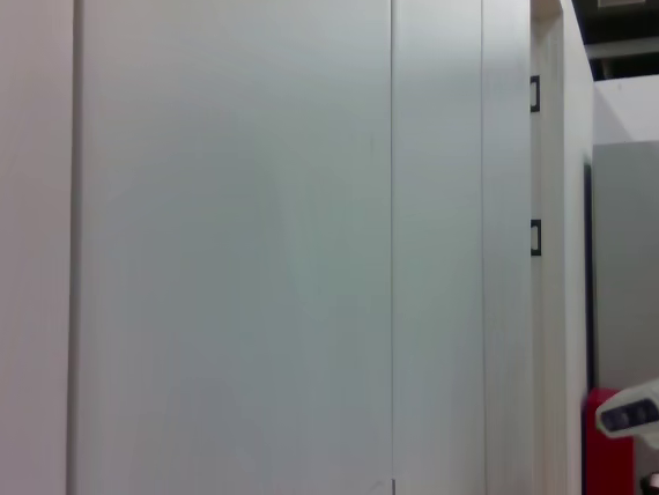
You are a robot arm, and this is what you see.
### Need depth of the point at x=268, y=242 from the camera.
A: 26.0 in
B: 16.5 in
B: 16.5 in

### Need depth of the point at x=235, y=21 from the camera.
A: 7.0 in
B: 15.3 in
B: 15.3 in

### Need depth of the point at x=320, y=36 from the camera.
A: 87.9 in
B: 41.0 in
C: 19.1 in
C: 19.1 in

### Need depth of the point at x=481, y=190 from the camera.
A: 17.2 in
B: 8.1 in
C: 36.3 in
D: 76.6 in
C: 36.3 in

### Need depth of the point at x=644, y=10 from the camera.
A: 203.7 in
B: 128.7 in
A: 203.7 in

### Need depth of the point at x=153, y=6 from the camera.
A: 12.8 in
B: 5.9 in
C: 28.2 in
A: 12.8 in

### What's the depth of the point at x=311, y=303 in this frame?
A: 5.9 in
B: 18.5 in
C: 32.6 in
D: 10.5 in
B: 18.5 in

